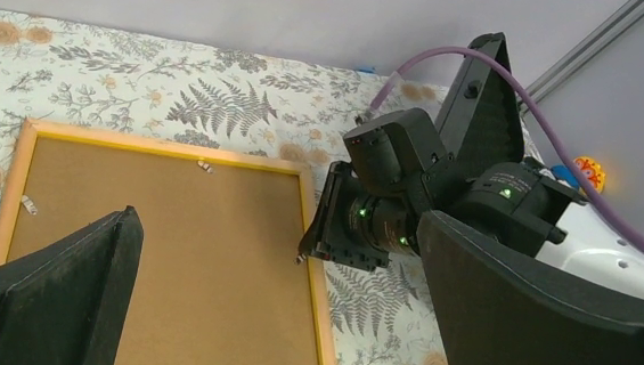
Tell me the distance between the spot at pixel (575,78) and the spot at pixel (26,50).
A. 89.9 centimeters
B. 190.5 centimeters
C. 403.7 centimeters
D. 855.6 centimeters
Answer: A
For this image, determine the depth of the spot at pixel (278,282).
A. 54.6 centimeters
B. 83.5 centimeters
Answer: A
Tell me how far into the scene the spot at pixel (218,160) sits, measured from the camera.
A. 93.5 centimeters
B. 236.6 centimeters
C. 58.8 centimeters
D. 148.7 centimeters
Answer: C
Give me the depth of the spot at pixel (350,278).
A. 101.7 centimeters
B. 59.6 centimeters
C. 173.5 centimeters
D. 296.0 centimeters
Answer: B
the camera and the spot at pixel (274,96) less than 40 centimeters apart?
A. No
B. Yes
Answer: A
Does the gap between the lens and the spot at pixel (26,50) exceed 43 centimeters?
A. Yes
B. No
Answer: A
